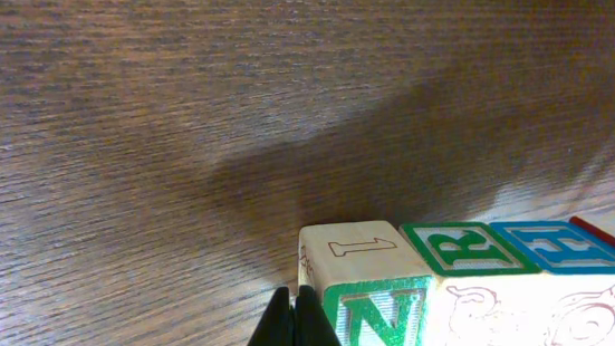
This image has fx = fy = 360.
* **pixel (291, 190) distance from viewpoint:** 10.8 cm.
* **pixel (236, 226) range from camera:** 10.4 cm.
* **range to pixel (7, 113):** 7.4 cm.
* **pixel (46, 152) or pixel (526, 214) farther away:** Pixel (526, 214).
